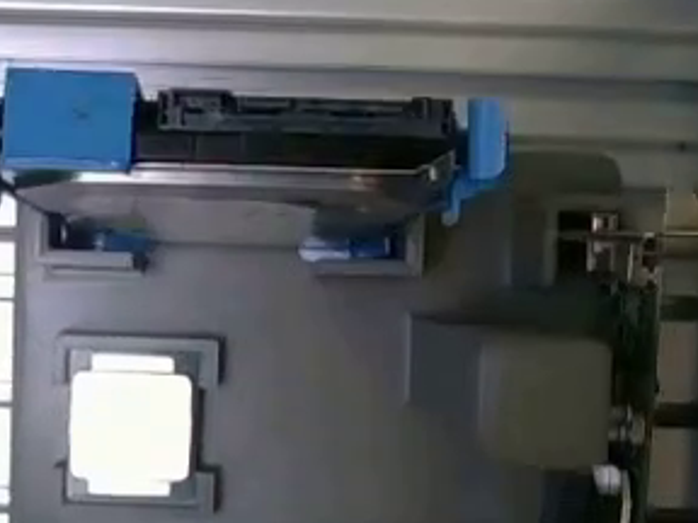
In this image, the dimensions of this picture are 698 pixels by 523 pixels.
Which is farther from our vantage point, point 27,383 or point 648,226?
point 27,383

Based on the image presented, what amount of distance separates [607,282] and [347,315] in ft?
0.297

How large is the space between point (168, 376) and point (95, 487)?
4.7 cm

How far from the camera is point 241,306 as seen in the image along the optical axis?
1.116 ft

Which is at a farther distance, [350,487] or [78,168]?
[350,487]

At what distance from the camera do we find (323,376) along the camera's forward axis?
0.343 m

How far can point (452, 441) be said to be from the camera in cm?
34.7

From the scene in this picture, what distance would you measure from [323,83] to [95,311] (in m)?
0.118

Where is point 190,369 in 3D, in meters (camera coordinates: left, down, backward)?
(0.055, 0.038, -0.327)

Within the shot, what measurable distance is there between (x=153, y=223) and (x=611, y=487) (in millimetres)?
152

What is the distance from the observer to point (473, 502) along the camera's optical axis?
346 millimetres

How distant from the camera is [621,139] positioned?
36.6 cm

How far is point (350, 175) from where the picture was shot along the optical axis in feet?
0.658

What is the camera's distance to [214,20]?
13.87 inches

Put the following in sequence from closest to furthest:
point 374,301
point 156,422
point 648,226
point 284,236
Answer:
point 648,226
point 284,236
point 156,422
point 374,301

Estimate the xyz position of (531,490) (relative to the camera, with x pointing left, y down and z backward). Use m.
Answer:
(-0.065, 0.083, -0.349)

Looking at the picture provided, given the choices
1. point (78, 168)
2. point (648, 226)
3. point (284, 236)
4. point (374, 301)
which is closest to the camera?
point (78, 168)

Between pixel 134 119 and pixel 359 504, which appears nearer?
pixel 134 119

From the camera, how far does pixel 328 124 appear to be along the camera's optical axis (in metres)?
0.197

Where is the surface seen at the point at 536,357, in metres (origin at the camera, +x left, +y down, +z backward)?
(-0.040, 0.021, -0.211)

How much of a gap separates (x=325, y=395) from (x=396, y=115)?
164 millimetres

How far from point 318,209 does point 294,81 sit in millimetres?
130

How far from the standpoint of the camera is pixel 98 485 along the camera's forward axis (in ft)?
1.053
